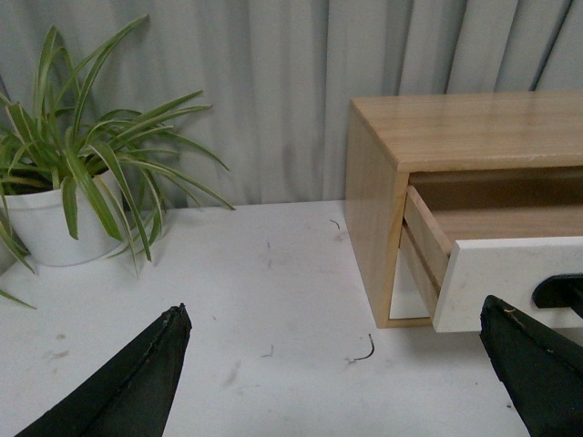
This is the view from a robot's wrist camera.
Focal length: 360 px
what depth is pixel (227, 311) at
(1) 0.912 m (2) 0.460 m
2
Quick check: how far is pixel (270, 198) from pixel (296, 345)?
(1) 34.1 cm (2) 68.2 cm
1
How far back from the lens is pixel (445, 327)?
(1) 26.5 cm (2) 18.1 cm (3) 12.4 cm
1
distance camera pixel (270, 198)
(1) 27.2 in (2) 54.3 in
1
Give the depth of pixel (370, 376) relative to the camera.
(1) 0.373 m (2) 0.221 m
1
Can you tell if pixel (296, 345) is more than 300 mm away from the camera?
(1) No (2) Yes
2
